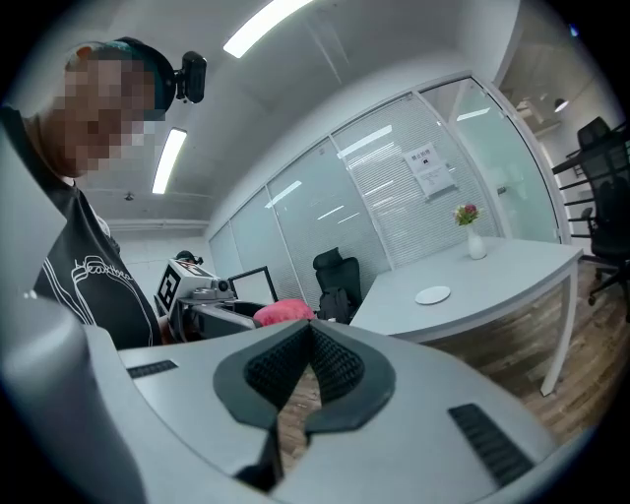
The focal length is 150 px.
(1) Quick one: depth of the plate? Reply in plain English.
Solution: Somewhere near 0.53 metres.
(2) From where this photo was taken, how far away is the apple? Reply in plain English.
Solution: This image doesn't seem to have an apple in it.
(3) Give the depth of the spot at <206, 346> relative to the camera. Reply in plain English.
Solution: The depth is 0.07 metres.
